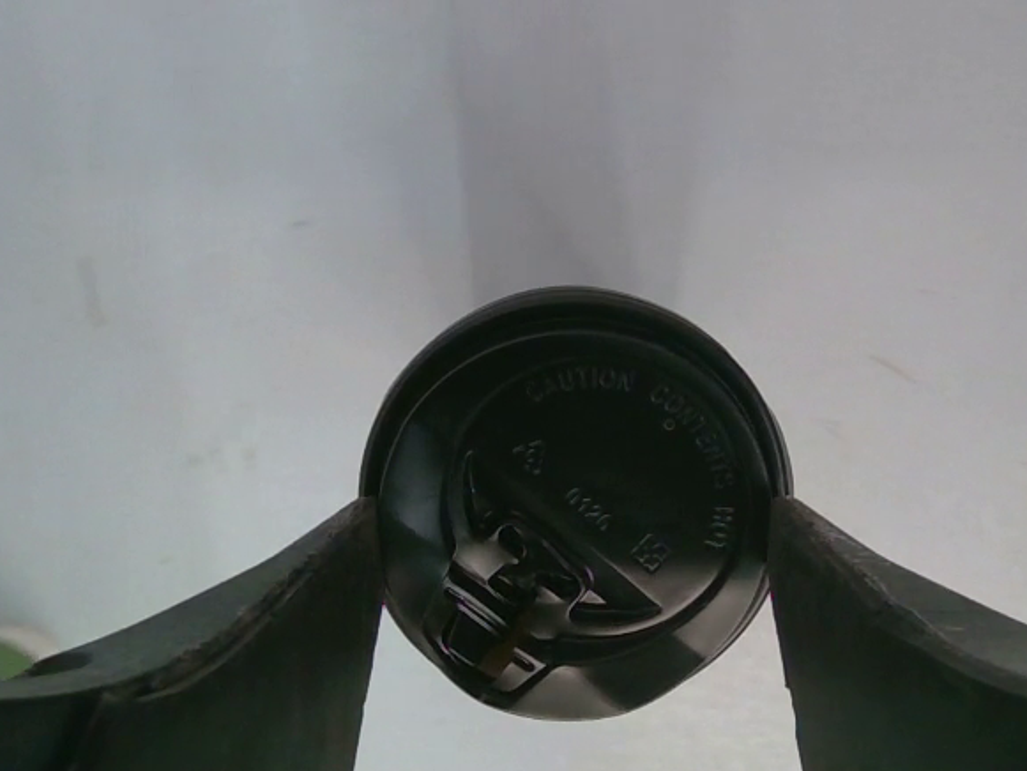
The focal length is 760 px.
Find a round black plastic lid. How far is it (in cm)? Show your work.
Location: (575, 476)
Opposite edges: (413, 640), (732, 363)
Size in the image = √((732 − 413)² + (640 − 363)²) = 422 px
Physical size ≈ 8.3 cm
Distance from the camera = focal length × physical size / size in the image = 760 × 8.3 / 422 = 14.9 cm
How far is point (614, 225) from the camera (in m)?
0.252
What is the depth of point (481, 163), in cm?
25.2
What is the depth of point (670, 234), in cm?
25.1
